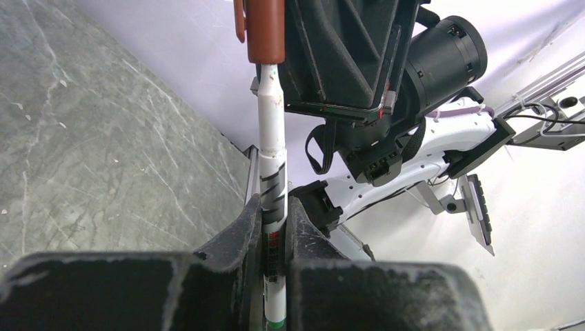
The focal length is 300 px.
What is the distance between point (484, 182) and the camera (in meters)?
1.070

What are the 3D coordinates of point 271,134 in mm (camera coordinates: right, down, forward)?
(-6, -10, 93)

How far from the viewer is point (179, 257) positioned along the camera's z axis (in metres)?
0.035

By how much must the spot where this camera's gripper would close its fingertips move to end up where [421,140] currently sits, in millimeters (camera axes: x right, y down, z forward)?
(139, -45, 155)

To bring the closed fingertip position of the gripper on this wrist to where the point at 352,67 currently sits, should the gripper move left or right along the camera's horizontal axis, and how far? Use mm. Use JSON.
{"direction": "right", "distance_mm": 30}

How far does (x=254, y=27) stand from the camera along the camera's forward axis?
8.1 centimetres

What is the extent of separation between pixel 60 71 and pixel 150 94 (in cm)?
14.3

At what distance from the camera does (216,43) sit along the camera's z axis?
1.958 ft

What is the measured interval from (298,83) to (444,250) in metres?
1.364

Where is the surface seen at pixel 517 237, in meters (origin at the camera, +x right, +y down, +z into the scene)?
(0.971, 0.303, 1.270)

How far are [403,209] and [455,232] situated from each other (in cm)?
31.0

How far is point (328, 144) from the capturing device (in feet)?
0.779

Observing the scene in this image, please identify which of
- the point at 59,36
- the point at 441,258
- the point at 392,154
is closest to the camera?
the point at 392,154

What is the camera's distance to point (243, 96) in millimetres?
658

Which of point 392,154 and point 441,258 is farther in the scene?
point 441,258

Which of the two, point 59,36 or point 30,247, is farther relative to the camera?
point 59,36

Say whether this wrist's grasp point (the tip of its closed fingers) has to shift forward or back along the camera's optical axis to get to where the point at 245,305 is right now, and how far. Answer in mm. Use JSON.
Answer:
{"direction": "back", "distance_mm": 94}

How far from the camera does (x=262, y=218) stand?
0.109 m

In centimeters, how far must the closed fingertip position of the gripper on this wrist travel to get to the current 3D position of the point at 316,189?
30.0

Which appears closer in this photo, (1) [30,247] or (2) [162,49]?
(1) [30,247]

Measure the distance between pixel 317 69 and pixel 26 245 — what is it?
0.926ft

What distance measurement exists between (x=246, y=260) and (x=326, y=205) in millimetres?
369

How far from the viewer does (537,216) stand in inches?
47.37

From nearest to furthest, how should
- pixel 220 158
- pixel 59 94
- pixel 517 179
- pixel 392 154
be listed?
pixel 392 154 → pixel 59 94 → pixel 220 158 → pixel 517 179

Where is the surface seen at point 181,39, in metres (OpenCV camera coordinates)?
(-0.221, -0.255, 0.591)

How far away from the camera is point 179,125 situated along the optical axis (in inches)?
20.98

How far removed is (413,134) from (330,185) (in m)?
0.173
